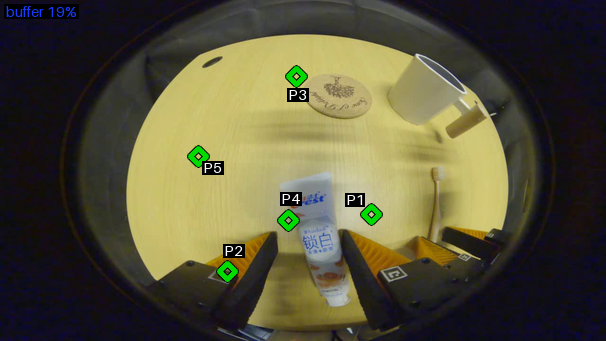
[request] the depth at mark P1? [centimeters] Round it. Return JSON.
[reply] {"estimate_cm": 14}
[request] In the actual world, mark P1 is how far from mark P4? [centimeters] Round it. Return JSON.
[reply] {"estimate_cm": 8}
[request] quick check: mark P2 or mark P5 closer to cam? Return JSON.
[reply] {"estimate": "mark P2"}
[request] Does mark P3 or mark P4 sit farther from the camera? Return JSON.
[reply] {"estimate": "mark P3"}
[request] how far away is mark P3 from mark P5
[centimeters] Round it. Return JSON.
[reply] {"estimate_cm": 16}
